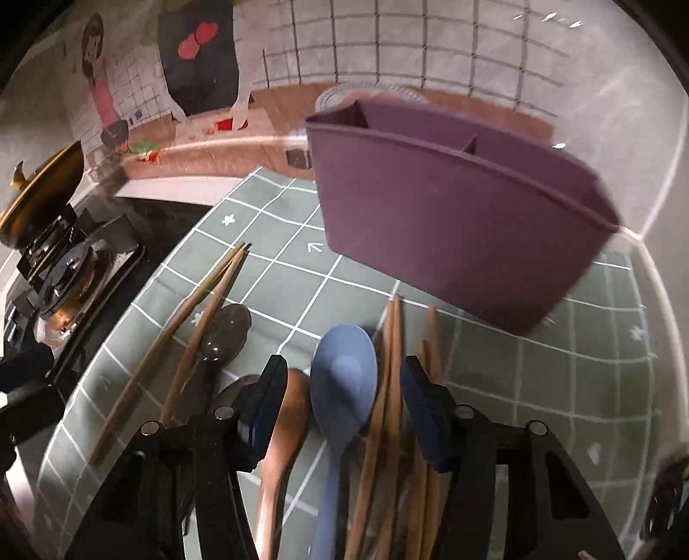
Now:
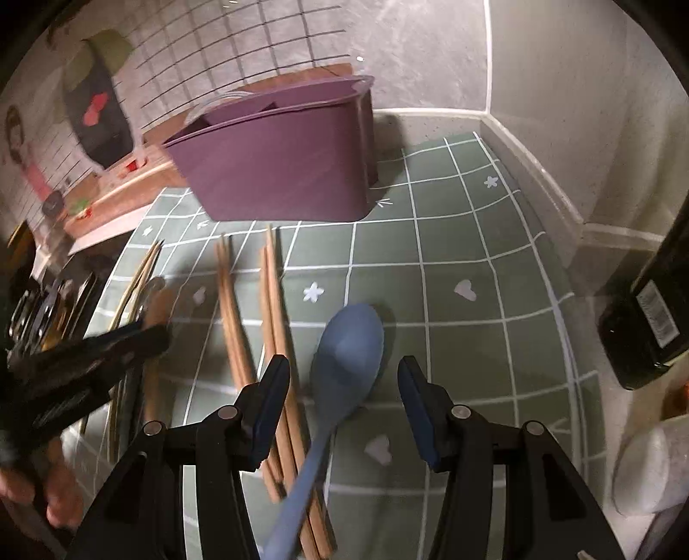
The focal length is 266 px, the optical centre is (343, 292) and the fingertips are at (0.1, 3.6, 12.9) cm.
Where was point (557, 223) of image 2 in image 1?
[672, 410]
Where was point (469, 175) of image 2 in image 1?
[619, 314]
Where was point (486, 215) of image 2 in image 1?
[625, 372]
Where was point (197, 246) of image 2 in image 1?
[306, 282]
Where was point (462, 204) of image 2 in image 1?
[609, 349]
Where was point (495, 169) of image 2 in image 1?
[640, 318]
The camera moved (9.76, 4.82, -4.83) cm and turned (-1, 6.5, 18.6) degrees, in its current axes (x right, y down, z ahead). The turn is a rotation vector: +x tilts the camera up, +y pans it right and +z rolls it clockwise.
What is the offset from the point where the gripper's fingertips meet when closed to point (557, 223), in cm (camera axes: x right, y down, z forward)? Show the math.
In image 1: (672, 410)
Lens distortion: too large to triangulate
Estimated depth ≈ 12.3 cm
Right of the camera ≈ 13.5 cm
Down from the camera ≈ -4.3 cm
From the fingertips = (right, down, depth) - fingertips = (13.5, -4.3, 12.3) - (0.1, 3.6, 12.9) = (13.4, -7.9, -0.6) cm
Is that point where the fingertips would close? no
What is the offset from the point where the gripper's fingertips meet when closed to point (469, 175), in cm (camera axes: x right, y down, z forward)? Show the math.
In image 1: (619, 314)
Lens distortion: too large to triangulate
Estimated depth ≈ 20.3 cm
Right of the camera ≈ 11.4 cm
Down from the camera ≈ -10.5 cm
From the fingertips = (right, down, depth) - fingertips = (11.4, -10.5, 20.3) - (0.1, 3.6, 12.9) = (11.3, -14.1, 7.4) cm
Is that point where the fingertips would close? no
